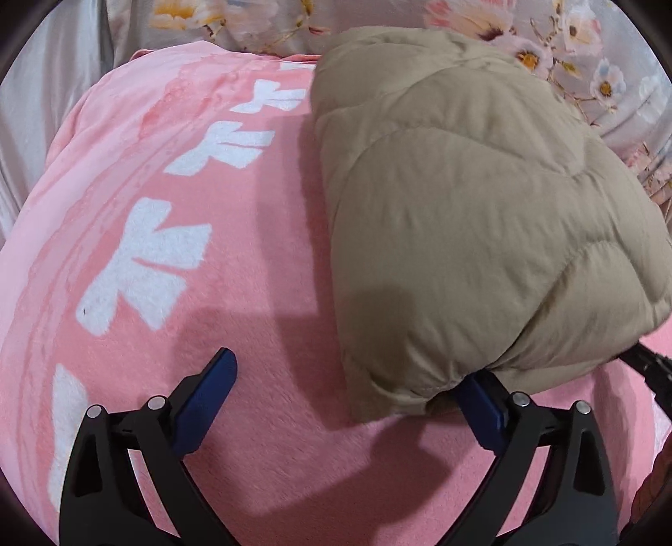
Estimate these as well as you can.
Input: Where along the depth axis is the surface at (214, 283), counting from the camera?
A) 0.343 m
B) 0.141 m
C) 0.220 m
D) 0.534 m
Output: B
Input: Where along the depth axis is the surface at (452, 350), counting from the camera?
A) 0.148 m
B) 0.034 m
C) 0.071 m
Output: C
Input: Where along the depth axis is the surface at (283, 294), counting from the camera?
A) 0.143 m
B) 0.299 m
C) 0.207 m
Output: A
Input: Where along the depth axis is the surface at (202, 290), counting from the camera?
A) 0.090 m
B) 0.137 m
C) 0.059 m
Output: B
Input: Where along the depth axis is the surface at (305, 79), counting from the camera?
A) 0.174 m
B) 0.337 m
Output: B
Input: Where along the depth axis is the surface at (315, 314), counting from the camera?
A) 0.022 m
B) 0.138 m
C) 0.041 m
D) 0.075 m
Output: B
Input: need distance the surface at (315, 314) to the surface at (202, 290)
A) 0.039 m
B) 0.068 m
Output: B
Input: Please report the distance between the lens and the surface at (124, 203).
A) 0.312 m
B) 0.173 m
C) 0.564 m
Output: B
